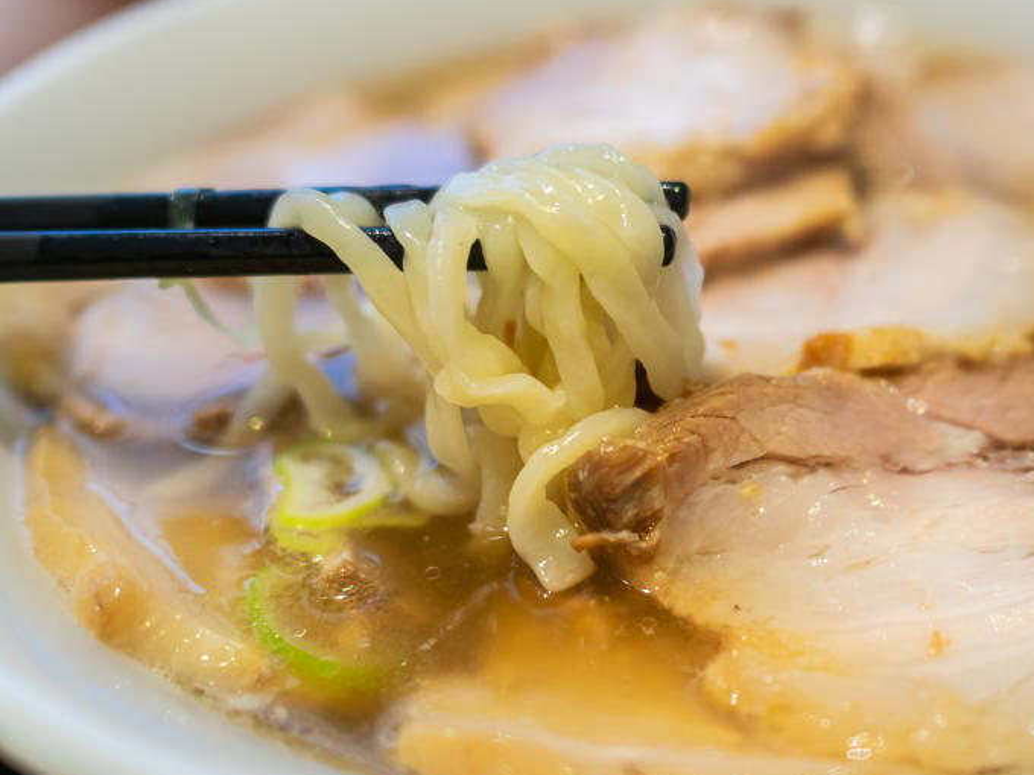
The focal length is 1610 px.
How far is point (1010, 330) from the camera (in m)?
0.215
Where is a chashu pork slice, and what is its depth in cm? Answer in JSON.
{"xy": [920, 572], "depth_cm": 18.4}
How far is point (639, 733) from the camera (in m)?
0.174
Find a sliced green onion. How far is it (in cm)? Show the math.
Position in the image: (294, 649)
Endpoints: (244, 593), (358, 689)
Span in the image = √((358 − 244)² + (689 − 593)²) = 149 px
True span ≈ 1.7 cm
Depth = focal length × true span / span in the image = 1610 × 1.7 / 149 = 18.4 cm
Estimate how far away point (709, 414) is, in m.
0.188
